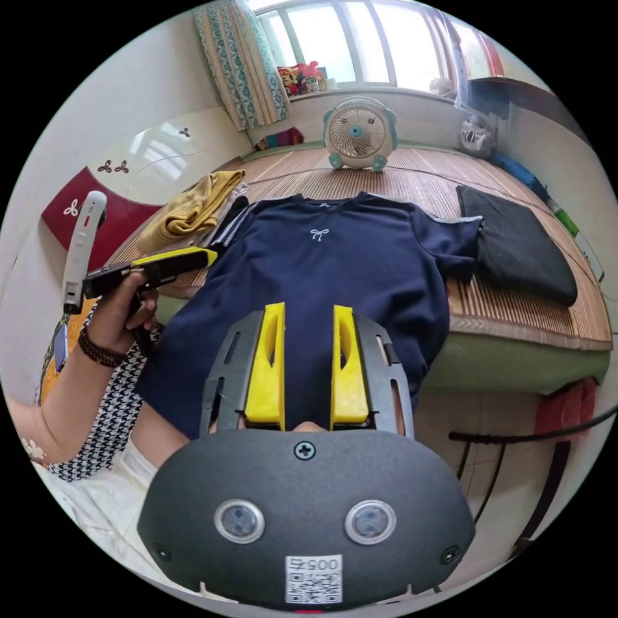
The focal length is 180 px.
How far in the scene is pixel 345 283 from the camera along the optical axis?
12.90 inches

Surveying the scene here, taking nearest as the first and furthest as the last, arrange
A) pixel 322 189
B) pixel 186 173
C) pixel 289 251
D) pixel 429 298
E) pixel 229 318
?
1. pixel 429 298
2. pixel 229 318
3. pixel 289 251
4. pixel 322 189
5. pixel 186 173

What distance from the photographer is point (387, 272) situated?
0.316 metres

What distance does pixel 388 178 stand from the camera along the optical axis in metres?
0.555

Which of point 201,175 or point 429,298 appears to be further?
point 201,175

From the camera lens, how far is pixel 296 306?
32.3 centimetres

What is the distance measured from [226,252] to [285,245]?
6.26 inches

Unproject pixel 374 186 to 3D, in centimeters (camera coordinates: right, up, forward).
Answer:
(22.6, 42.4, 52.6)

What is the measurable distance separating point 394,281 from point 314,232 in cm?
23.1

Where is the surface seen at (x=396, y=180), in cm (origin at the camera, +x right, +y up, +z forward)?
(32.3, 47.6, 53.2)

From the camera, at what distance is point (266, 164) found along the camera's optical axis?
103.1 cm

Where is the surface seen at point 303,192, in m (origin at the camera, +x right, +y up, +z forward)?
(-0.022, 0.418, 0.576)

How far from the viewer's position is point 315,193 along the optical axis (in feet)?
1.806

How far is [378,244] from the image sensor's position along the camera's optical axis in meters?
0.358

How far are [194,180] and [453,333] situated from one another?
159.7 cm

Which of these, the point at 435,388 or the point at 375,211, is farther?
the point at 375,211

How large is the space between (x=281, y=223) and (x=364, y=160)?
500 mm

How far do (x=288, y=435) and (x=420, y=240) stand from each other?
0.421 m

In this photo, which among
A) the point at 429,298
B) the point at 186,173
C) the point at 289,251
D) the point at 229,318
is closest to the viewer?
the point at 429,298

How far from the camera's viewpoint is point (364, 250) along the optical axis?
0.359 metres

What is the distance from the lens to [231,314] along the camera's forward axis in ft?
1.071

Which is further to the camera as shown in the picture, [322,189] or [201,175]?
[201,175]

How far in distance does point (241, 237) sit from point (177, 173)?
41.32 inches
